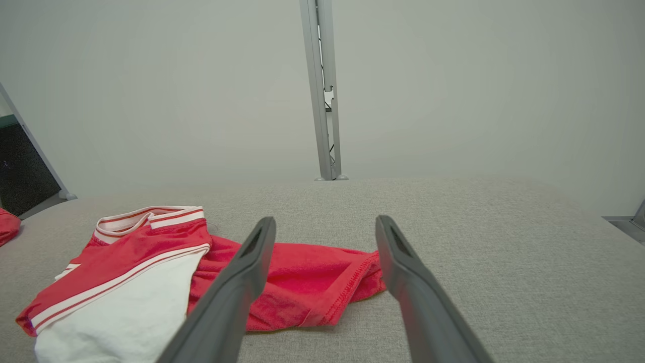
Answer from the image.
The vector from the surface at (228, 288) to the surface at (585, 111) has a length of 0.944 m.
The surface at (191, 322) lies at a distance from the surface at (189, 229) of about 0.277 m.
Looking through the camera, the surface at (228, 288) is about 0.071 m away.
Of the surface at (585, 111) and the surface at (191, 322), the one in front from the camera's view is the surface at (191, 322).
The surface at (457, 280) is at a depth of 0.243 m.
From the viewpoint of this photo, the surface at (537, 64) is 0.588 m away.
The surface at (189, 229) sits 0.304 m from the camera.
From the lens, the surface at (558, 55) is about 0.572 m away.
